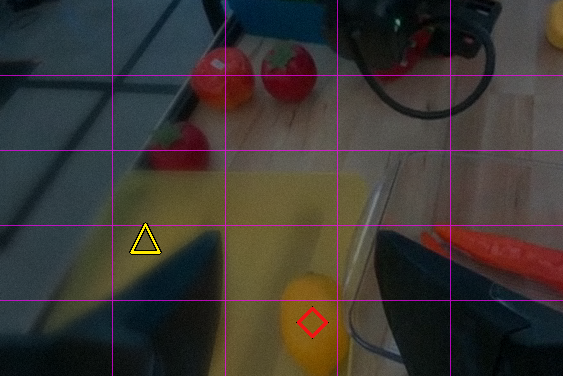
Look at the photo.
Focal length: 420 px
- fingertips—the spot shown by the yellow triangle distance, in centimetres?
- 37.6 cm
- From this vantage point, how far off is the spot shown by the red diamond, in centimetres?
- 30.7 cm
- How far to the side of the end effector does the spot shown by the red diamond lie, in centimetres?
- right 2.7 cm
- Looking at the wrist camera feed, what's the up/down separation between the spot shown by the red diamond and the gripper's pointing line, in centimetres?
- down 14.9 cm
